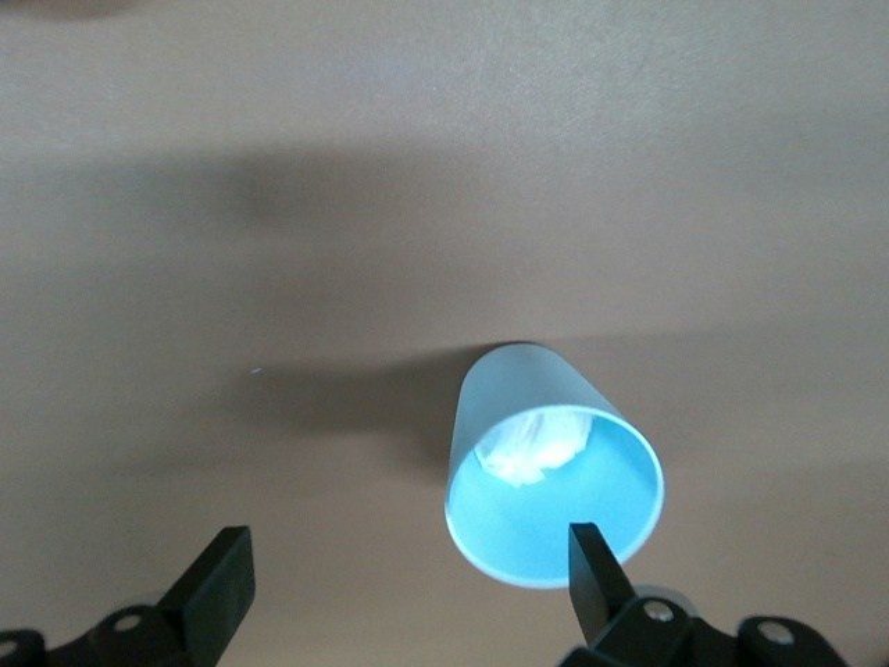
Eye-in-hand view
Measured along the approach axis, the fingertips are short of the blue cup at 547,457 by 3.1 in.
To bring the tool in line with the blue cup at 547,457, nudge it right.
